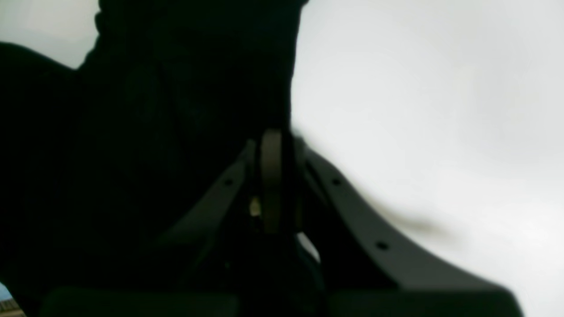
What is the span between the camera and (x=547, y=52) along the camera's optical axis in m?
0.102

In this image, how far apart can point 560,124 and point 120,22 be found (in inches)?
9.92

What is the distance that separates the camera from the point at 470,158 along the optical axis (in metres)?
0.113

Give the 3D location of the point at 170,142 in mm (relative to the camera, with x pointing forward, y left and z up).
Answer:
(158, 72, 10)

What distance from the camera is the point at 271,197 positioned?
0.334 feet

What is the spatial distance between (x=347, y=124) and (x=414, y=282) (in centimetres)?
9.5

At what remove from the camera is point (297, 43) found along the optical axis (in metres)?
0.134

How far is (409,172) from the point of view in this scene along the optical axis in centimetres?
12.3

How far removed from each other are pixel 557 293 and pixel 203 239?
15.2cm

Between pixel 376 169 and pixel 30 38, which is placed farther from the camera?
pixel 30 38

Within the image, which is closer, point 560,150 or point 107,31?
point 560,150

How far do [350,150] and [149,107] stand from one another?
0.429ft

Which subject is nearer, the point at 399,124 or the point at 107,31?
the point at 399,124

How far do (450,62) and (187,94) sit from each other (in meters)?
0.144

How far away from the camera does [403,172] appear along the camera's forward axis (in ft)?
0.405

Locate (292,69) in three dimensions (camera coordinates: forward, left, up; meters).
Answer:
(0.132, -0.006, 0.048)

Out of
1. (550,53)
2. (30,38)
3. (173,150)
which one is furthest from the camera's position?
(30,38)

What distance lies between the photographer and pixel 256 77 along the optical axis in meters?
0.136

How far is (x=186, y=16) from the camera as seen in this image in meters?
0.152

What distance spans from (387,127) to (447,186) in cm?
4.0

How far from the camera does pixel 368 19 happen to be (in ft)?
0.413

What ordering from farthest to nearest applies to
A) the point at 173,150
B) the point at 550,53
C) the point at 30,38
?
the point at 30,38
the point at 173,150
the point at 550,53

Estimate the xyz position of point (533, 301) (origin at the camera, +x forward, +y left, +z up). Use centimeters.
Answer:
(10.7, -11.3, -6.4)
